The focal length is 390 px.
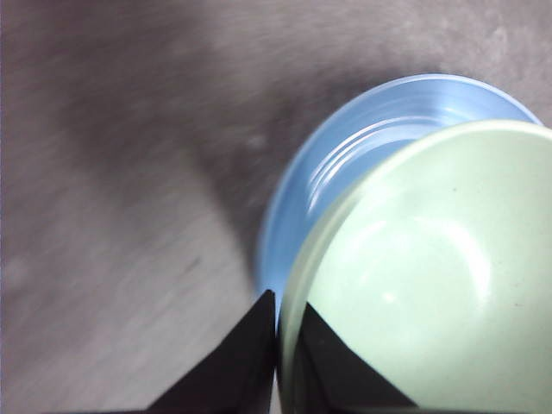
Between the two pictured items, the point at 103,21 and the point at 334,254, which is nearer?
the point at 334,254

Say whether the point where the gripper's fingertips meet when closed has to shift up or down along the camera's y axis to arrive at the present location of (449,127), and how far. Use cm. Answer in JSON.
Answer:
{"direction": "up", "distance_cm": 5.5}

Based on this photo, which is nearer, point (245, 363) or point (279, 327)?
point (245, 363)

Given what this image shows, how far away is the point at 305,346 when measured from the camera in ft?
0.287

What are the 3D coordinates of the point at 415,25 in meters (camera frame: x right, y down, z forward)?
(0.078, -0.108, 0.232)

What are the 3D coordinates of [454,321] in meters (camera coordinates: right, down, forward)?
(0.078, 0.052, 0.179)

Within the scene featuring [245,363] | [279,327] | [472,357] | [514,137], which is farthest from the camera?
[472,357]

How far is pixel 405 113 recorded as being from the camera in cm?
21.9

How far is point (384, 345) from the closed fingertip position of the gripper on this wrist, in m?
0.069

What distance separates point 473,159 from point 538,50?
174 mm

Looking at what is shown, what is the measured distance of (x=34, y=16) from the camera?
0.590 ft

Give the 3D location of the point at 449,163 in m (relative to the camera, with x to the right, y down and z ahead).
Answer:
(0.062, -0.016, 0.145)

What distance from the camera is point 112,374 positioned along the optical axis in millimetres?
192

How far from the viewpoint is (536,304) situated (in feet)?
0.571

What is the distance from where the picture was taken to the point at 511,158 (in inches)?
5.50

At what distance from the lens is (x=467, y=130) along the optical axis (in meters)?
0.124

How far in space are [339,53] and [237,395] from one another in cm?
19.6

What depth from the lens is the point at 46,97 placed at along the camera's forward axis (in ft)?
0.597

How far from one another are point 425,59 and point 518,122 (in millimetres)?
125

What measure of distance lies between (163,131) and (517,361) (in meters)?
0.197

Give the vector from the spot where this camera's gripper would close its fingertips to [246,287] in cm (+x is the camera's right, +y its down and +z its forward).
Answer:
(-2.0, 1.3, 8.5)

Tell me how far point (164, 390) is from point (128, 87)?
0.151 meters

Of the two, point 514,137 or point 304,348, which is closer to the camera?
point 304,348

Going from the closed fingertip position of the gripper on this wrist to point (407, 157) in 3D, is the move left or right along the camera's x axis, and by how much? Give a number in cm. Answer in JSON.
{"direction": "right", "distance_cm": 3.6}

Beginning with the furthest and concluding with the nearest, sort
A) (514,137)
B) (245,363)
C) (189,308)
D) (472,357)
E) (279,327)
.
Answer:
(189,308) → (472,357) → (514,137) → (279,327) → (245,363)

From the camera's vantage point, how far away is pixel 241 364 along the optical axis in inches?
3.15

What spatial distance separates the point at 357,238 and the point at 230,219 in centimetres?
7.4
